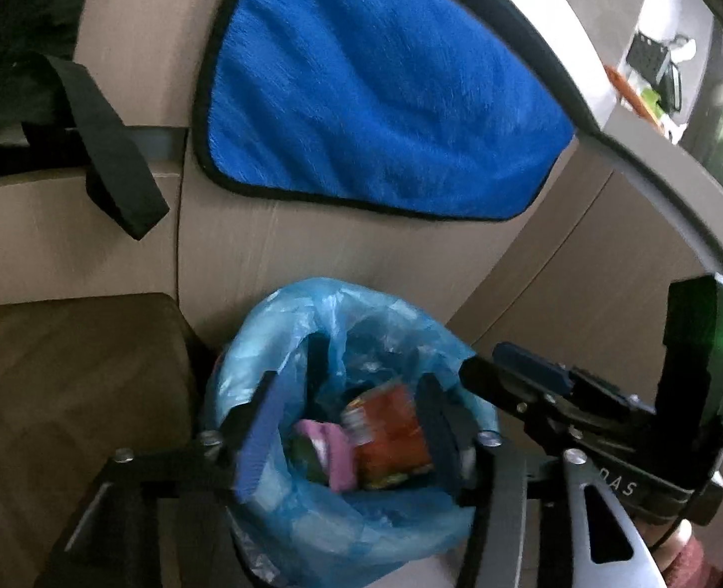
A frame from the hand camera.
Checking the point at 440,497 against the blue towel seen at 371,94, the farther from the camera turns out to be the point at 440,497.
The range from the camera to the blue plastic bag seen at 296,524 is one hundred twenty-eight millimetres.
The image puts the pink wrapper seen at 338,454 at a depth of one hundred ninety-two millimetres.
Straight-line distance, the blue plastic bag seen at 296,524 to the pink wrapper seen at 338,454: sixty-eight millimetres.
